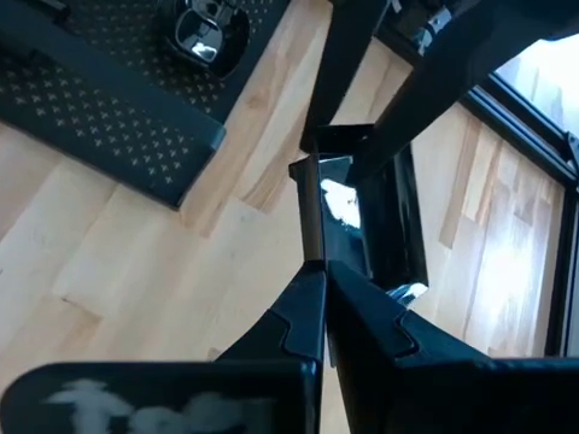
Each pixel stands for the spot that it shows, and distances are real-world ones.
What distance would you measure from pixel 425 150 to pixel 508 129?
0.15 m

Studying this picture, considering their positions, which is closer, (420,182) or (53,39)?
(53,39)

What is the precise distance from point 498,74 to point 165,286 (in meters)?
0.54

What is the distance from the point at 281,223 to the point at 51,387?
35.1 cm

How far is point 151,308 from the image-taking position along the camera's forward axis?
321 millimetres

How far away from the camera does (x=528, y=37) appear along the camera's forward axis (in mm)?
88

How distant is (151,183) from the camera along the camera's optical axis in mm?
339

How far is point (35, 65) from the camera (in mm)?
321

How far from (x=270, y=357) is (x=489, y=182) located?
542 millimetres

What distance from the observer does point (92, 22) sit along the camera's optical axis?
0.35 metres

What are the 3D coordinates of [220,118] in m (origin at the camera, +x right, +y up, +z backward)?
(-0.066, 0.094, -0.377)

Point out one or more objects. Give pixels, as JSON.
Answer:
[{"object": "mesh tray", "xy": [69, 109]}]

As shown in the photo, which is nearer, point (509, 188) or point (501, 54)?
point (501, 54)

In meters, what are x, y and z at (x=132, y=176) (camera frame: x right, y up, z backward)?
(-0.132, 0.034, -0.333)

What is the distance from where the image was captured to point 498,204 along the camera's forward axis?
52.2cm

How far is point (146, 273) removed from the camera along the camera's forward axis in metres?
0.33

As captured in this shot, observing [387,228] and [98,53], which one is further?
[98,53]

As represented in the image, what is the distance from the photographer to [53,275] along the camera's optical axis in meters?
0.30
